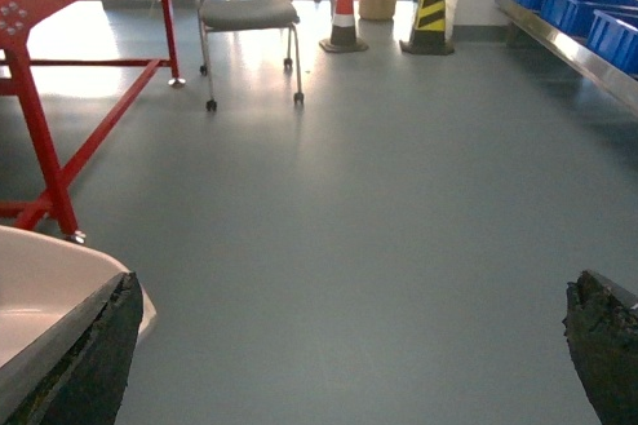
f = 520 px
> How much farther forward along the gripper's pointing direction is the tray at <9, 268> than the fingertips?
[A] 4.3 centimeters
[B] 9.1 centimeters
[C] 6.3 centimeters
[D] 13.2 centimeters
D
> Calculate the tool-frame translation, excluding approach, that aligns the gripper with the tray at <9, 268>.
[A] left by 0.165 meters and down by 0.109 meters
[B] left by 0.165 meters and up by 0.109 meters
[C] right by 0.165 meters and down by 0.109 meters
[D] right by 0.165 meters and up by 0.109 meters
A
